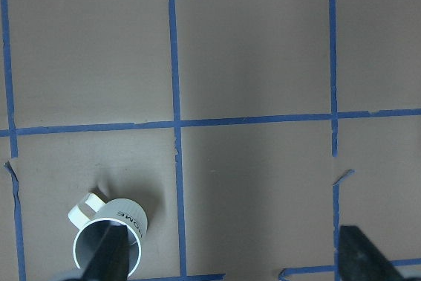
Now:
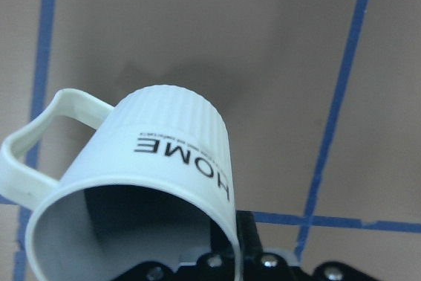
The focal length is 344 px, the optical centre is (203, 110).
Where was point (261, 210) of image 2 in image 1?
[306, 114]
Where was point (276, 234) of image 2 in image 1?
[318, 127]
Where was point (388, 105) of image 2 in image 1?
[364, 39]
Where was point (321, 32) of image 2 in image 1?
[314, 7]
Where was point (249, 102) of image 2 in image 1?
[284, 52]
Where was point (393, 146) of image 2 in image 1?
[374, 62]
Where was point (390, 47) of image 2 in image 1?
[355, 8]
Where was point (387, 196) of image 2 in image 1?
[380, 93]
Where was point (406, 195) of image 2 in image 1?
[391, 90]
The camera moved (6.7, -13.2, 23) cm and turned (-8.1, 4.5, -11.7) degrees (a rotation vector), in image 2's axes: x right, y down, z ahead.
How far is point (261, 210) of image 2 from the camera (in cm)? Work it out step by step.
In image 1: (306, 114)
Lens distortion: small
With the camera's turn undone = (306, 114) rotated by (8.1, -4.5, 11.7) degrees = (280, 84)
Parallax in y = 84 - 210 = -126 px
Pixels from centre = 84 - 110 = -26 px
Depth = (focal length · move down - pixels from centre · move ahead) / parallax = (344 · (-13.2) - (-26) · 23) / (-126) = (-4540.8 - (-598)) / (-126) = -3942.8 / (-126) = 31.3 cm
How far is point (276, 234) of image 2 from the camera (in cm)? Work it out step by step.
In image 1: (318, 127)
Lens distortion: small
With the camera's turn undone = (318, 127) rotated by (8.1, -4.5, 11.7) degrees = (288, 99)
Parallax in y = 99 - 234 = -135 px
Pixels from centre = 99 - 110 = -11 px
Depth = (focal length · move down - pixels from centre · move ahead) / parallax = (344 · (-13.2) - (-11) · 23) / (-135) = (-4540.8 - (-253)) / (-135) = -4287.8 / (-135) = 31.8 cm
